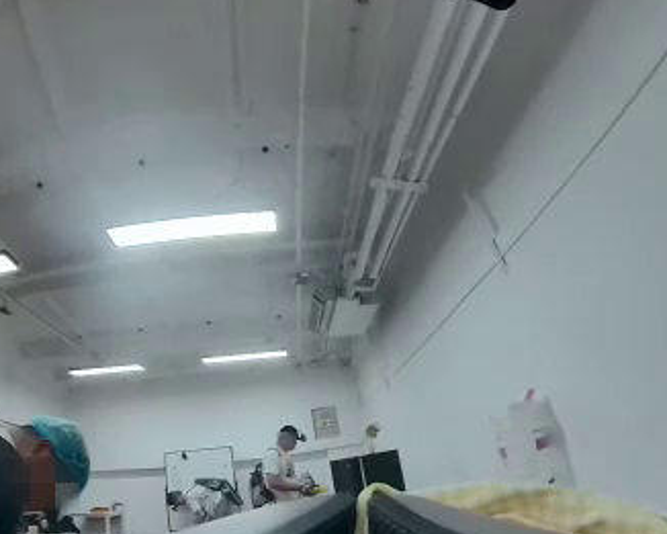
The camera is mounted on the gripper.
Query: Depth comparison between the spot at pixel (131, 238) and the spot at pixel (189, 459): which is farther? Reply in plain English.
Result: The spot at pixel (189, 459) is the more distant one.
Query: does the spot at pixel (197, 445) exceed 970 cm in distance from the camera
(Y/N)
Result: N
Query: how far away is the spot at pixel (191, 467) from the camera in this shot
Reply in plain English.
Result: About 423 cm.
Query: How much distance separates the camera from the spot at pixel (375, 217)? Reply in plain English.
Result: Its depth is about 224 cm.
Query: Do you think the spot at pixel (107, 240) or the spot at pixel (213, 309) is closer to the camera? Reply in plain English.
Result: Looks like the spot at pixel (107, 240).
